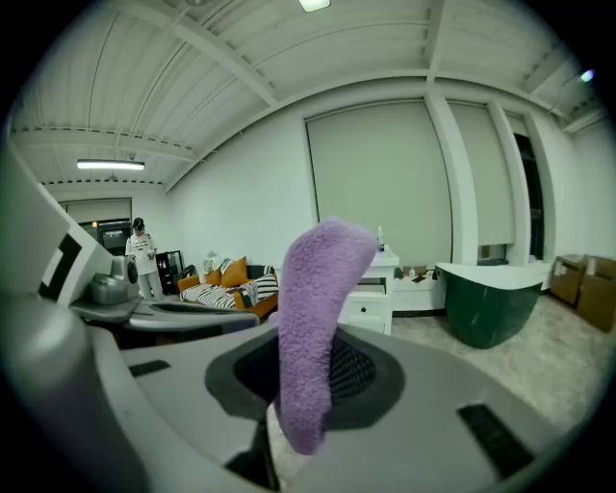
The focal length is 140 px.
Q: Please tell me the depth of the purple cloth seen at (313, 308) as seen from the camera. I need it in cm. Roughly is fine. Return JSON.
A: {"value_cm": 8}
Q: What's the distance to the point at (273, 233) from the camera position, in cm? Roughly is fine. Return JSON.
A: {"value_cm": 178}
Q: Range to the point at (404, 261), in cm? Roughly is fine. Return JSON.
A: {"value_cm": 150}
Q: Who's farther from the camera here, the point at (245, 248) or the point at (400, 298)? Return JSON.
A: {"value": "point at (245, 248)"}
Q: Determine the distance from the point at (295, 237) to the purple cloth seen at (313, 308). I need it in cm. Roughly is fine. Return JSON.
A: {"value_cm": 162}
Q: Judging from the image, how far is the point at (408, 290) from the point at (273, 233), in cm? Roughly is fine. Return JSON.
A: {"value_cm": 168}
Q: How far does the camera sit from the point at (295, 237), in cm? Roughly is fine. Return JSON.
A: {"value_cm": 168}
